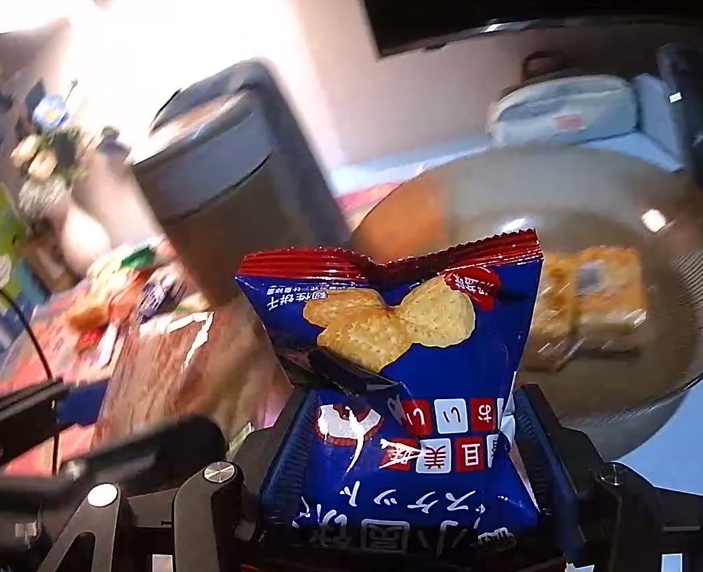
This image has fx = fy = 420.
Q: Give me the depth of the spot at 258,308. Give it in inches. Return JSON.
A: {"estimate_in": 4.3}
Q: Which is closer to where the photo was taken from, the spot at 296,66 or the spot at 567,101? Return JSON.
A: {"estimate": "spot at 567,101"}
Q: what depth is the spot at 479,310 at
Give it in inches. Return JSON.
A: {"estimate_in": 3.7}
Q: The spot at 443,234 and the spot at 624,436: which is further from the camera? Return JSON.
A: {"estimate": "spot at 443,234"}
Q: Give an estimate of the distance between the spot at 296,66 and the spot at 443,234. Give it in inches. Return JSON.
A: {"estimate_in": 13.3}
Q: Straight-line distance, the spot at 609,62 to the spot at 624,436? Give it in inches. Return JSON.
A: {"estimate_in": 20.5}
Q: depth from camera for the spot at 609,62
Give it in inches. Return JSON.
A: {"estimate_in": 17.4}
